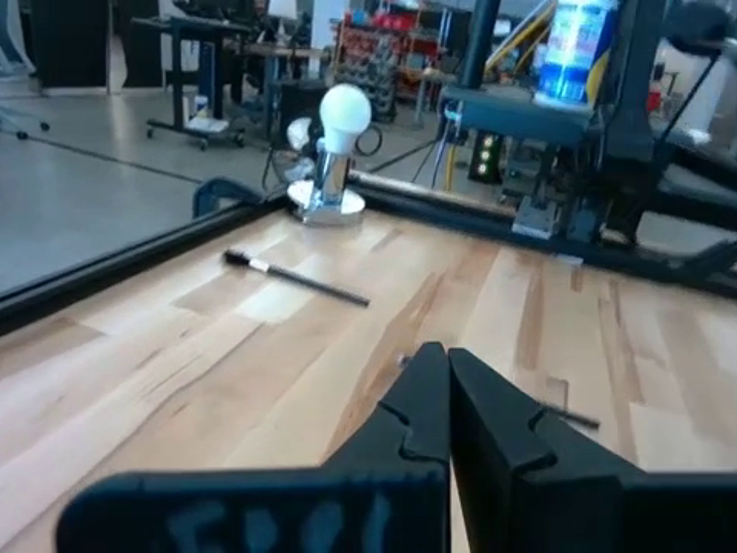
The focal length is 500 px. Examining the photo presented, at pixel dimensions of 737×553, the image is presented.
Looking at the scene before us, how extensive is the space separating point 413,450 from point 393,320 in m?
0.36

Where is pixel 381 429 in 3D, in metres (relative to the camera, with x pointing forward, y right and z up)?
(0.068, 0.002, -0.021)

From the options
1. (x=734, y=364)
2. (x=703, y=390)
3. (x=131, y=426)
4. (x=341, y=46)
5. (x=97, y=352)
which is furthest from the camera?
(x=341, y=46)

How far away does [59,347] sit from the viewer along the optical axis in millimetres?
335

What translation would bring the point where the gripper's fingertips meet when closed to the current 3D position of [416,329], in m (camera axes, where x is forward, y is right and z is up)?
(0.299, 0.022, -0.023)

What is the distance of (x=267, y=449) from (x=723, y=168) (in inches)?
38.00

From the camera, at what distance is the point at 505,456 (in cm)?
6.2

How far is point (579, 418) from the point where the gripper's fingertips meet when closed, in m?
0.26

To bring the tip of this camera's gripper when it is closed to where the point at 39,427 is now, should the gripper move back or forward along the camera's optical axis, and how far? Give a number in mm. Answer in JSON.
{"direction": "forward", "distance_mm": 163}

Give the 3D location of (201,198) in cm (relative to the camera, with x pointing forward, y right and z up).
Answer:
(58.5, -18.9, 8.9)

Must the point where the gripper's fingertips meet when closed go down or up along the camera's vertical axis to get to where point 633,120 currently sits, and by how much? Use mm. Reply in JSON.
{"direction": "up", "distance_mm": 191}

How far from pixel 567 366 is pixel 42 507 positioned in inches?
13.47

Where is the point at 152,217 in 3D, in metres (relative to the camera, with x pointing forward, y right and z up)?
(2.714, -1.131, 0.312)

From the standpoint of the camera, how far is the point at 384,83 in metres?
4.93

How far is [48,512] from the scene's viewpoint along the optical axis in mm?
228

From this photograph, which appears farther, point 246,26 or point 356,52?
point 356,52

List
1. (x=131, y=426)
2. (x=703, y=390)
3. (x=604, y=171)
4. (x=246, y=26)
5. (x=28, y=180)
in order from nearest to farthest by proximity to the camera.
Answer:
(x=131, y=426), (x=703, y=390), (x=604, y=171), (x=28, y=180), (x=246, y=26)

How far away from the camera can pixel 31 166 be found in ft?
10.46

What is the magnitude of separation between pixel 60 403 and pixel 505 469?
29.9cm

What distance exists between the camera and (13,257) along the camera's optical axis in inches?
84.32

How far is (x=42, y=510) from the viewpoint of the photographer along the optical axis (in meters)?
0.23

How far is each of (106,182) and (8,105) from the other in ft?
6.54

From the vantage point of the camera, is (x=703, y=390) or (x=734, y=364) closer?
(x=703, y=390)

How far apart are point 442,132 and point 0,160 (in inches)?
129.20

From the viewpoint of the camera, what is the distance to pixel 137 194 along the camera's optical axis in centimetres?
300.0

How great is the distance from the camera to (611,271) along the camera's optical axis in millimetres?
586

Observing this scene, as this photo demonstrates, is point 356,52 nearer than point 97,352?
No
